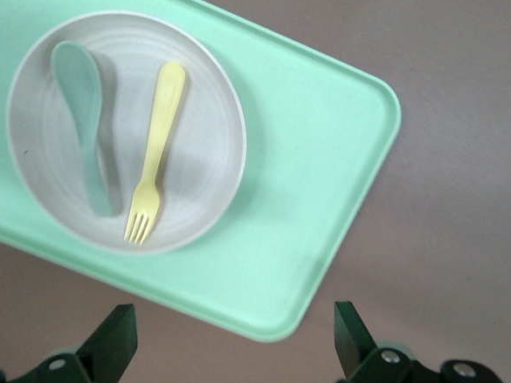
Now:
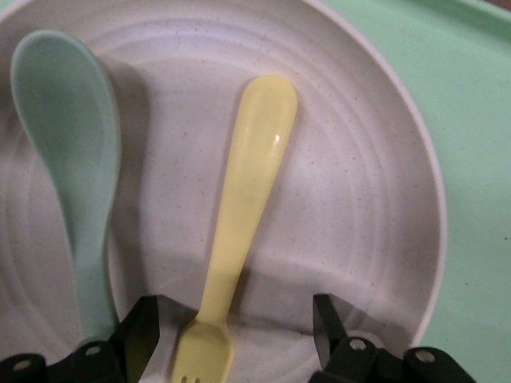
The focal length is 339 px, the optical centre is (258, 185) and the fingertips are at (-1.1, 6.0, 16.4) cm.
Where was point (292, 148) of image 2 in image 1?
[185, 98]
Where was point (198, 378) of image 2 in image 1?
[143, 214]
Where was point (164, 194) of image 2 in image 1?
[124, 120]
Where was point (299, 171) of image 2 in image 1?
[189, 109]
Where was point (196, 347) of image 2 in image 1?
[139, 195]
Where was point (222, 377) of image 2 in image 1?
[153, 212]
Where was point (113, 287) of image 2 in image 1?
[100, 168]
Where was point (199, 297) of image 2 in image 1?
[142, 172]
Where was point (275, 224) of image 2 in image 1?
[178, 136]
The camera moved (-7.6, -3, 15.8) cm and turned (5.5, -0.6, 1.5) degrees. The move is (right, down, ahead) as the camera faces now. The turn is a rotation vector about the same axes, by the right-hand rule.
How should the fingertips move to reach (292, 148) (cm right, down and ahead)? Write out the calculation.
Same point in image 1: (185, 98)
Lens distortion: small
With the camera's turn undone = (185, 98) rotated by (-5.5, 0.6, -1.5) degrees = (188, 134)
Shift in x = 188 - 292 = -104 px
Pixels from centre = 188 - 258 = -70 px
Depth = (focal length * move right - pixels from centre * move ahead) / shift = (339 * (-7.6) - (-70) * 15.8) / (-104) = (-2576.4 - (-1106)) / (-104) = -1470.4 / (-104) = 14.1 cm
Right of the camera = (x - centre x) * depth / focal length = (292 - 258) * 14.1 / 339 = 1.4 cm
Down from the camera = (y - centre y) * depth / focal length = (148 - 185) * 14.1 / 339 = -1.5 cm
Offset = (right, down, depth) - fingertips = (1.4, -1.5, 14.1) - (-1.1, 6.0, 16.4) = (2.5, -7.5, -2.3) cm
Is that point where the fingertips would close? no
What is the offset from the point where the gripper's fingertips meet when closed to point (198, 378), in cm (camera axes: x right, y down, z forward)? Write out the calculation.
Same point in image 1: (143, 214)
Lens distortion: small
With the camera's turn undone = (143, 214) rotated by (-5.5, 0.6, -1.5) degrees = (147, 250)
Shift in y = 250 - 378 = -128 px
Pixels from centre = 250 - 185 = 65 px
Depth = (focal length * move down - pixels from centre * move ahead) / shift = (339 * (-3) - 65 * 15.8) / (-128) = (-1017 - 1027) / (-128) = -2044 / (-128) = 16.0 cm
Right of the camera = (x - centre x) * depth / focal length = (198 - 258) * 16.0 / 339 = -2.8 cm
Down from the camera = (y - centre y) * depth / focal length = (378 - 185) * 16.0 / 339 = 9.1 cm
Offset = (right, down, depth) - fingertips = (-2.8, 9.1, 16.0) - (-1.1, 6.0, 16.4) = (-1.7, 3.1, -0.4) cm
Is that point where the fingertips would close? no
